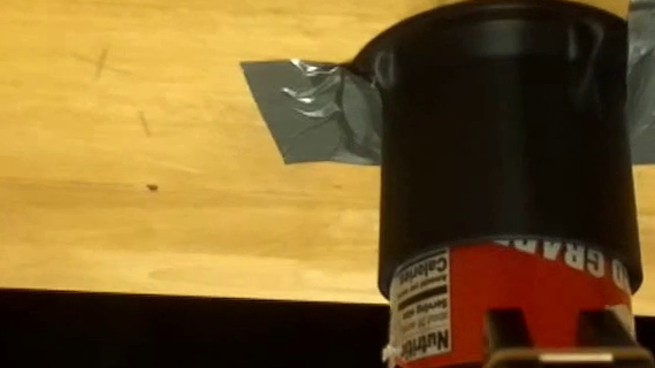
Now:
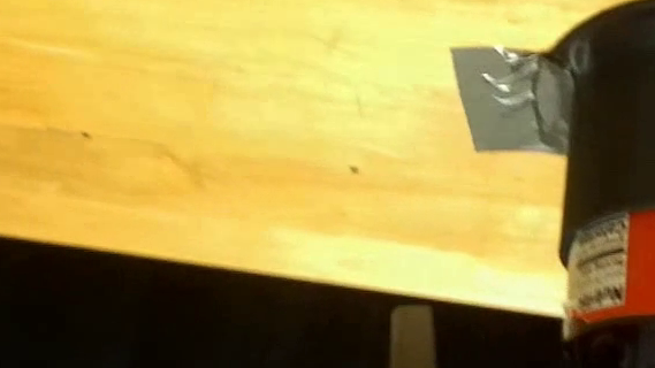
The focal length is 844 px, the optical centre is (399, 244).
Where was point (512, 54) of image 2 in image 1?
[311, 67]
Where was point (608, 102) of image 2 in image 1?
[420, 123]
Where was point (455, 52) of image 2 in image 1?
[246, 66]
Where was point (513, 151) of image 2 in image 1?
[327, 162]
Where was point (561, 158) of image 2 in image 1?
[377, 170]
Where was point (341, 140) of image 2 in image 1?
[133, 160]
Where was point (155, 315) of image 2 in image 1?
out of view
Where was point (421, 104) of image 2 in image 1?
[218, 119]
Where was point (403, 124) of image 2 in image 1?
[201, 140]
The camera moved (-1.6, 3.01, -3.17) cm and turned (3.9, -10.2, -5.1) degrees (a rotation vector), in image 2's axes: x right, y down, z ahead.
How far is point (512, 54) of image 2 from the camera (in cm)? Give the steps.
In image 1: (311, 67)
Lens distortion: small
Corrected for the turn = (311, 67) rotated by (-3.9, 10.2, 5.1) degrees = (475, 126)
Shift in y = 126 − 54 = 72 px
Pixels from centre = 126 − 244 = -118 px
Depth = (focal length × move down − pixels from centre × move ahead) ÷ shift = (844 × 3.01 − (-118) × (-3.17)) ÷ 72 = (2540.44 − 374.06) ÷ 72 = 2166.38 ÷ 72 = 30.1 cm
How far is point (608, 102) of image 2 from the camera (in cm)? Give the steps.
In image 1: (420, 123)
Lens distortion: small
Corrected for the turn = (420, 123) rotated by (-3.9, 10.2, 5.1) degrees = (580, 188)
Shift in y = 188 − 102 = 86 px
Pixels from centre = 188 − 244 = -56 px
Depth = (focal length × move down − pixels from centre × move ahead) ÷ shift = (844 × 3.01 − (-56) × (-3.17)) ÷ 86 = (2540.44 − 177.52) ÷ 86 = 2362.92 ÷ 86 = 27.5 cm
